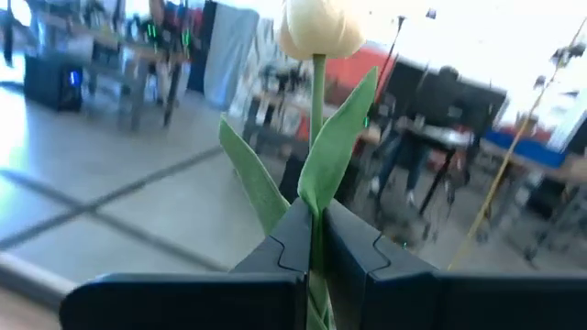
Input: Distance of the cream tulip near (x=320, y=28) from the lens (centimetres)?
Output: ~10.4cm
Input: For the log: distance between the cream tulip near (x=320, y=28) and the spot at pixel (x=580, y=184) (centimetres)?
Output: ~432.3cm
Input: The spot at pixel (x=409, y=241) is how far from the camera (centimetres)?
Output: ~281.9cm
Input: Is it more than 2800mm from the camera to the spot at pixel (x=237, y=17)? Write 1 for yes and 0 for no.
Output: 1
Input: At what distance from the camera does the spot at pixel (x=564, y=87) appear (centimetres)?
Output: ~370.0cm
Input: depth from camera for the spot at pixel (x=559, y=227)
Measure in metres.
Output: ~3.491m
